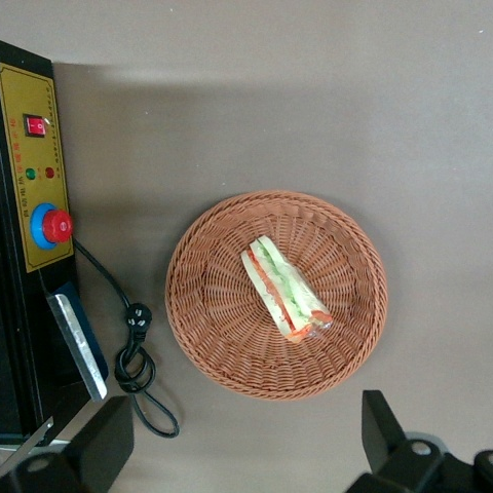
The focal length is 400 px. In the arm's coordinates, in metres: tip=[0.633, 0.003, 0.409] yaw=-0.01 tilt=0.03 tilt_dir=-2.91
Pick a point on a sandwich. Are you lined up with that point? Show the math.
Sandwich: pixel (283, 290)
Going straight down, the gripper lands at: (301, 240)
Gap right in the image ~ -0.020 m
Gap up in the image ~ -0.046 m
Image right, in the arm's axes = (cos(yaw), sin(yaw)) = (cos(-0.01), sin(-0.01)) = (1.000, -0.010)
Image up, in the arm's axes = (-sin(yaw), cos(yaw)) = (0.010, 1.000)
Move = gap right * image right + gap up * image up = -0.020 * (1.000, -0.010) + (-0.046) * (0.010, 1.000) = (-0.020, -0.046) m
New position = tip + move = (0.633, 0.003) + (-0.020, -0.046) = (0.613, -0.043) m
Distance to move = sqrt((-0.020)**2 + (-0.046)**2) = 0.050 m
Lined up (within 0.02 m)? 0.050 >= 0.02, so no
